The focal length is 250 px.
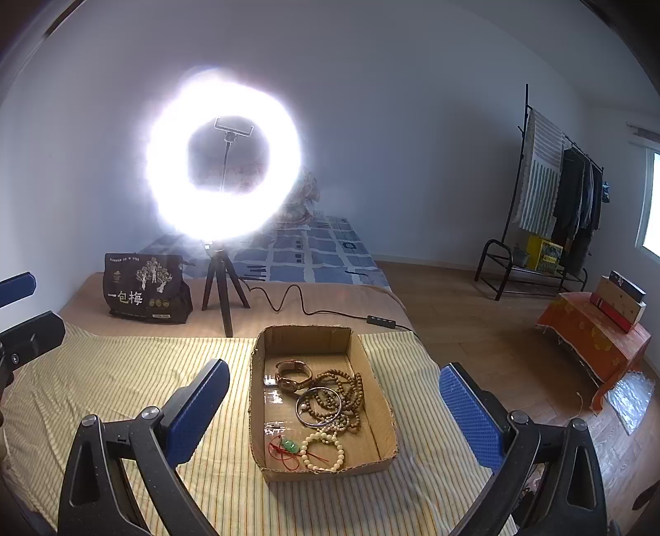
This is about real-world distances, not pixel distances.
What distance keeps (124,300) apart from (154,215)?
2.411ft

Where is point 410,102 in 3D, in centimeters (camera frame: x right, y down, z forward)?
(55.0, -128.9, 137.9)

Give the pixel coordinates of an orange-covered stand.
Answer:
(594,338)

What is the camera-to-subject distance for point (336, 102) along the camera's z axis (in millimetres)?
1368

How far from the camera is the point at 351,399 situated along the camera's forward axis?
378 mm

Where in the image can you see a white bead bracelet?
(324,452)

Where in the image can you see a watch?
(292, 372)

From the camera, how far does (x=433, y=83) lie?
4.240ft

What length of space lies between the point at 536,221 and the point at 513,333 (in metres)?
0.98

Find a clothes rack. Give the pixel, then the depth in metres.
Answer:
(505,266), 1.528 metres

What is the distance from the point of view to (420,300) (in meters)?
1.46

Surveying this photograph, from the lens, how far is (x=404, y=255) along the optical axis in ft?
6.38

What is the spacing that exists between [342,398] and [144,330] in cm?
44.8

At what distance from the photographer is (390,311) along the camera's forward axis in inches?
26.12

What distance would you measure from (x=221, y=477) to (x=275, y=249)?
34.40 inches

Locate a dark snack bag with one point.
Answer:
(144, 289)

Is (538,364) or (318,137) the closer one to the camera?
(538,364)

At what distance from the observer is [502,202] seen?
69.26 inches

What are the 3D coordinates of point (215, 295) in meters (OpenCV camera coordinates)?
(-0.311, 0.023, 0.628)

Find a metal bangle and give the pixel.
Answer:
(318, 408)

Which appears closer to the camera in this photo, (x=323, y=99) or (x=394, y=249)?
(x=323, y=99)

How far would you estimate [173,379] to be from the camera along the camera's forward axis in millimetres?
358

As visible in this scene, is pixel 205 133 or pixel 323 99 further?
pixel 323 99
